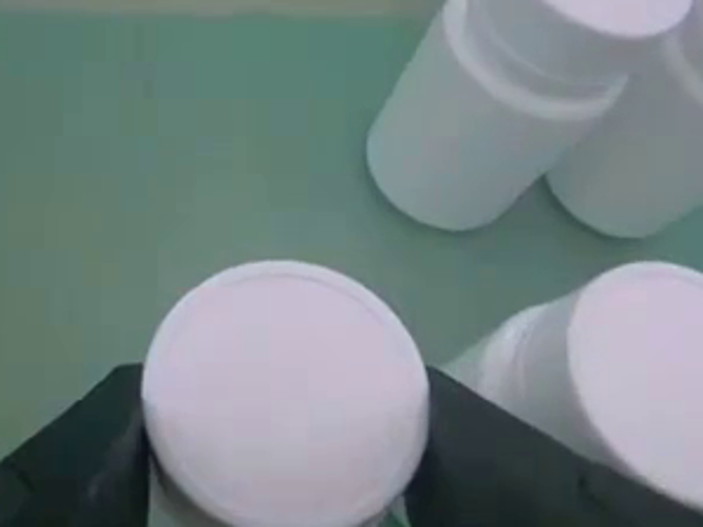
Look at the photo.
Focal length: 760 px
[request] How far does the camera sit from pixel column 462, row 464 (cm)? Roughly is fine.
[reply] Approx. 9cm.
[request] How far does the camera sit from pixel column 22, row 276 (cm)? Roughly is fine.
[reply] Approx. 16cm.
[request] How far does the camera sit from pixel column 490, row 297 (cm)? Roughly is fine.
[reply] Approx. 20cm.
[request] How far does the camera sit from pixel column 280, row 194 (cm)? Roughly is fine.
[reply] Approx. 19cm.
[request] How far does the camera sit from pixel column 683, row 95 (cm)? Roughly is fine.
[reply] Approx. 18cm.
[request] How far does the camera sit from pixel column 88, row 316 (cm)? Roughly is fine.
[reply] Approx. 16cm.
